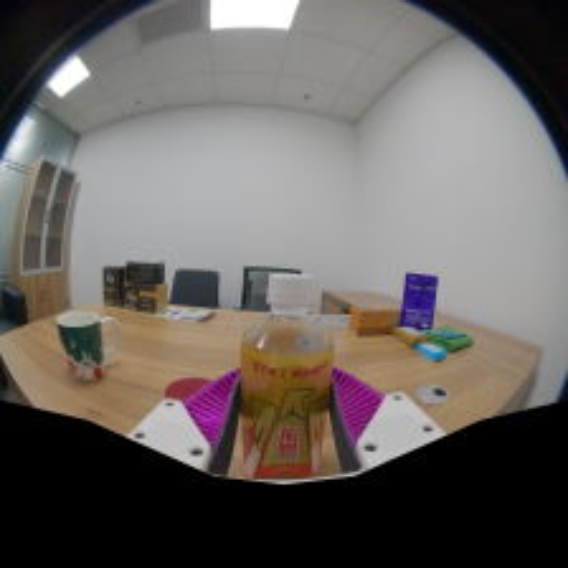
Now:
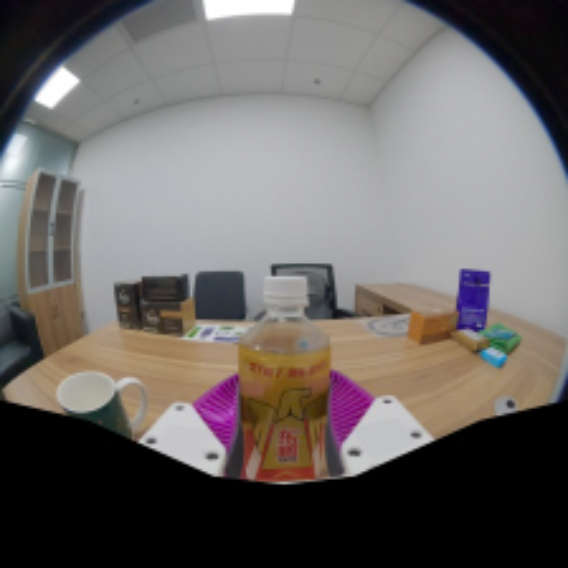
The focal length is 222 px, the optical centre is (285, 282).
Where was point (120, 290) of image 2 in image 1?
[108, 272]
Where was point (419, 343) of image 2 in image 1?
[357, 335]
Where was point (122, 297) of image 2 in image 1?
[109, 278]
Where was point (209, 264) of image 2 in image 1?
[188, 262]
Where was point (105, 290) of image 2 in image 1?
[91, 279]
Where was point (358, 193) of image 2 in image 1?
[334, 205]
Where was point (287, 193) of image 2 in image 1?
[266, 201]
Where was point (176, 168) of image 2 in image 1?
[167, 169]
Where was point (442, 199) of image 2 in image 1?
[411, 213]
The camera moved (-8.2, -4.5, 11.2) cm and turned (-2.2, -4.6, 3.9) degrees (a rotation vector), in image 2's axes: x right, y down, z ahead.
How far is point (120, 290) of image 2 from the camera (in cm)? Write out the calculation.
Same point in image 1: (108, 272)
Lens distortion: too large to triangulate
Depth: about 55.0 cm
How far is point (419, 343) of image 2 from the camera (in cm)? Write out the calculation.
Same point in image 1: (357, 335)
Lens distortion: too large to triangulate
Depth: about 48.3 cm
